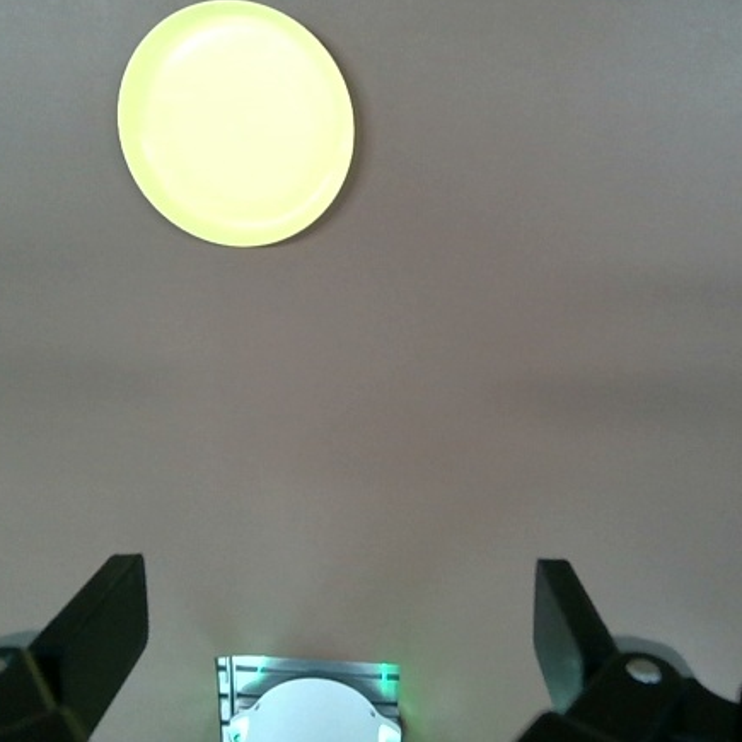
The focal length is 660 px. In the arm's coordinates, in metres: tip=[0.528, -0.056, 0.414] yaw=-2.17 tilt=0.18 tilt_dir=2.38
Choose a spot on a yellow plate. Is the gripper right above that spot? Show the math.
Yellow plate: pixel (234, 98)
Where the gripper would land: (388, 263)
Offset right in the image ≈ -0.120 m
Offset up in the image ≈ 0.135 m
Image right, in the arm's axes = (cos(yaw), sin(yaw)) = (cos(-2.17), sin(-2.17)) = (-0.564, -0.826)
Image up, in the arm's axes = (-sin(yaw), cos(yaw)) = (0.826, -0.564)
Move = offset right × image right + offset up × image up = -0.120 × (-0.564, -0.826) + 0.135 × (0.826, -0.564) = (0.179, 0.023) m
Target = tip + move = (0.528, -0.056) + (0.179, 0.023) = (0.707, -0.033) m
Distance to move = √(0.179² + 0.023²) = 0.180 m
Lined up (within 0.02 m)? 0.180 ≥ 0.02, so no
